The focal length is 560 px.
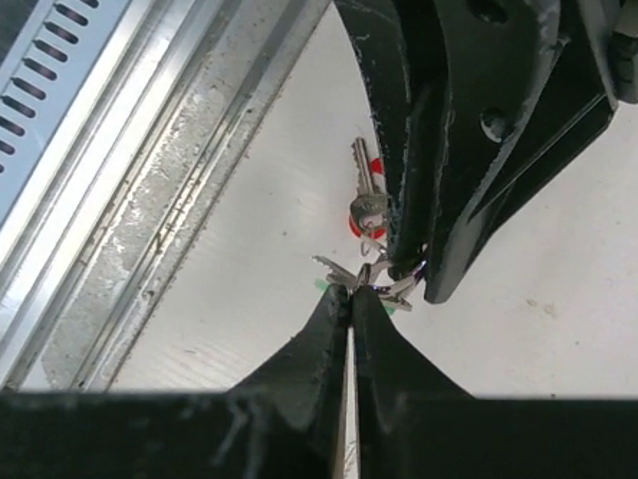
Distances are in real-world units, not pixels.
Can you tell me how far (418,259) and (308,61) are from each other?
172mm

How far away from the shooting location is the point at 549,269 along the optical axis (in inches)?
12.87

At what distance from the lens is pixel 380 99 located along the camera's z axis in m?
0.14

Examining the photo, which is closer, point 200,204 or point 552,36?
point 552,36

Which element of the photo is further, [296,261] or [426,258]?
[296,261]

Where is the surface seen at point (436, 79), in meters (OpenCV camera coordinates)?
(0.028, -0.038, 0.131)

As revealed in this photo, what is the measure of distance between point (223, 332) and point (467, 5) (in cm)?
25.6

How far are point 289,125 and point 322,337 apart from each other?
0.720 feet

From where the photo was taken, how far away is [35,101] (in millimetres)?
299

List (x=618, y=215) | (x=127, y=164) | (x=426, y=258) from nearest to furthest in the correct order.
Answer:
(x=426, y=258)
(x=127, y=164)
(x=618, y=215)

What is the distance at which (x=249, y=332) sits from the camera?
1.040ft

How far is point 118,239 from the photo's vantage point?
0.31 meters

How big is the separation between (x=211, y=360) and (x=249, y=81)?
6.11 inches

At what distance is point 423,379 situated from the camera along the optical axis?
0.08 metres

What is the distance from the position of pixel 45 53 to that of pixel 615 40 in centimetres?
28.0

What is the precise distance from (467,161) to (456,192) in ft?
0.04

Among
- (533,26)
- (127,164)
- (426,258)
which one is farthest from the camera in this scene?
(127,164)

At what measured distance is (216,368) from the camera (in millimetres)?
317

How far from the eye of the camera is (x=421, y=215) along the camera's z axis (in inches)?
6.31

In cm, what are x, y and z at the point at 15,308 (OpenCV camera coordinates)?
(-16.2, 3.7, 30.9)

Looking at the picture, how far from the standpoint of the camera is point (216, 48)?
0.996 ft

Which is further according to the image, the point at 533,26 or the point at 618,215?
the point at 618,215

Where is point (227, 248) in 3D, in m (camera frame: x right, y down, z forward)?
(-0.050, 0.005, 0.312)
